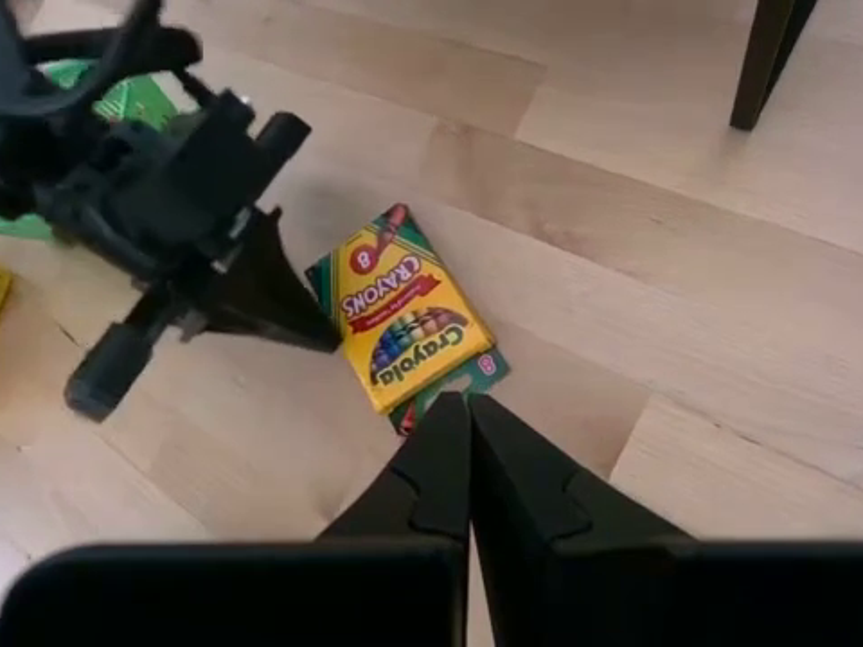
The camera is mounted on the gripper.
### how far left-right is the yellow-and-green crayon box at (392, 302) relative to the hand
Report lengths in cm. Leave out the unit. Use signs: + is right.
-2.3

### Please say if the green tray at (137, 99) is on the left or right of the tool.
left

### What is the depth gap between the gripper fingertips and the yellow-and-green crayon box, along the approach direction only? Report lengths in cm. Leave out the unit.
19.9

